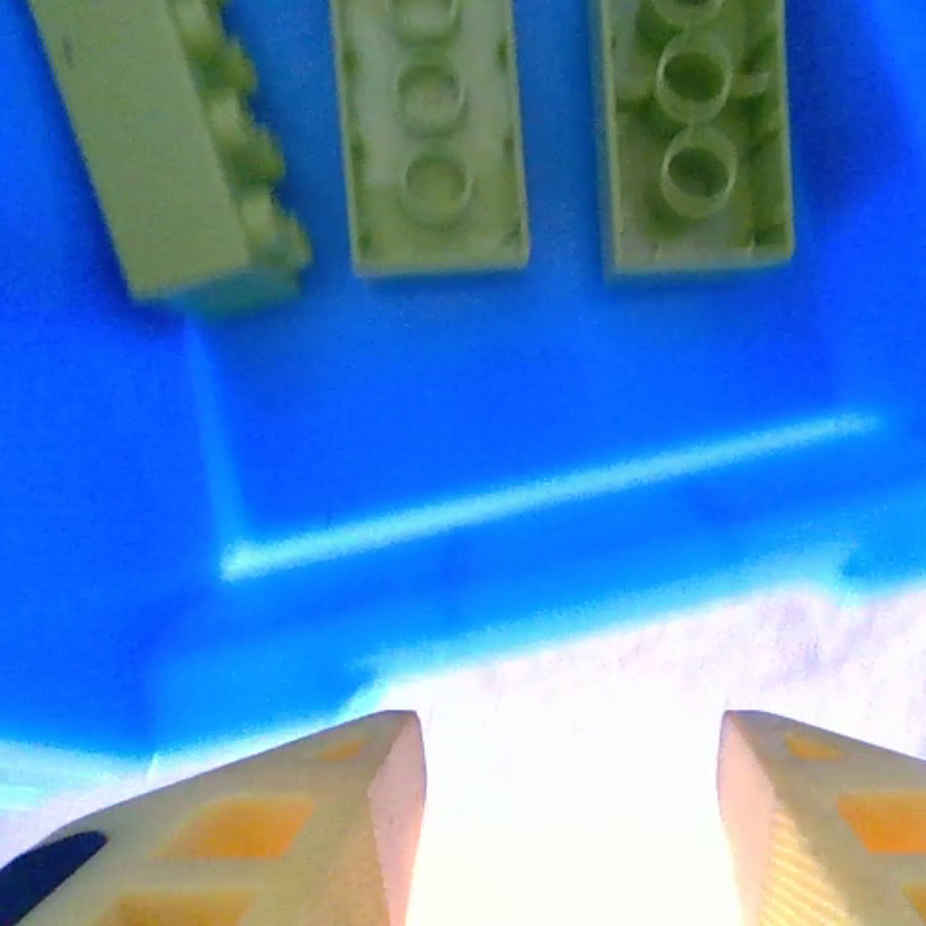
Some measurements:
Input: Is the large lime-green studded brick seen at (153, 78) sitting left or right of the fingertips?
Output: left
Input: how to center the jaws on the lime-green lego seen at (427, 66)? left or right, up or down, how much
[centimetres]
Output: 2.5 centimetres left and 7.7 centimetres up
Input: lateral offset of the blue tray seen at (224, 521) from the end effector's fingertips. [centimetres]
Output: 6.7 centimetres left
